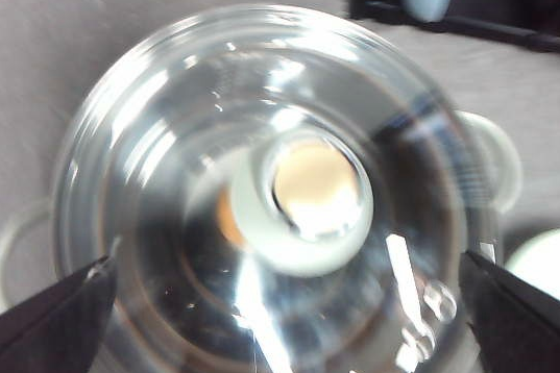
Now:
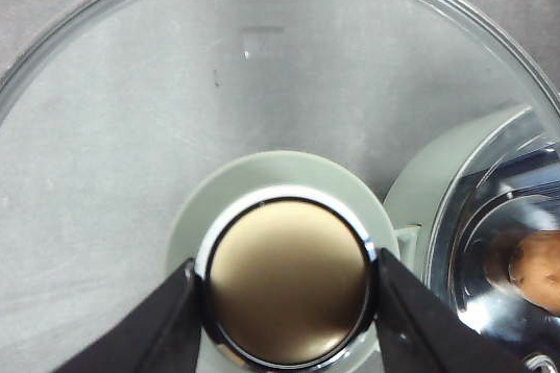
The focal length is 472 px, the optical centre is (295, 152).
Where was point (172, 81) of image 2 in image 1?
out of view
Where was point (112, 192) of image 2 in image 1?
out of view
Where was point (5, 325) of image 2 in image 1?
out of view
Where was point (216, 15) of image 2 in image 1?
out of view
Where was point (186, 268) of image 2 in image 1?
on the gripper
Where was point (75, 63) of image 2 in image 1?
out of view
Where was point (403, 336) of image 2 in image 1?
on the gripper
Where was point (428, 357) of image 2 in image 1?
on the gripper
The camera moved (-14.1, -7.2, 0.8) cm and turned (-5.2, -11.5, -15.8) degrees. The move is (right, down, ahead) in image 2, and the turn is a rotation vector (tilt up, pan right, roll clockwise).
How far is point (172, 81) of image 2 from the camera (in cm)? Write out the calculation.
In image 1: out of view, so can't triangulate
Depth by eye ≈ 39.8 cm
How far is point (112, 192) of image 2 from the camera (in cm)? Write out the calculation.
In image 1: out of view, so can't triangulate
Depth by eye ≈ 38.2 cm
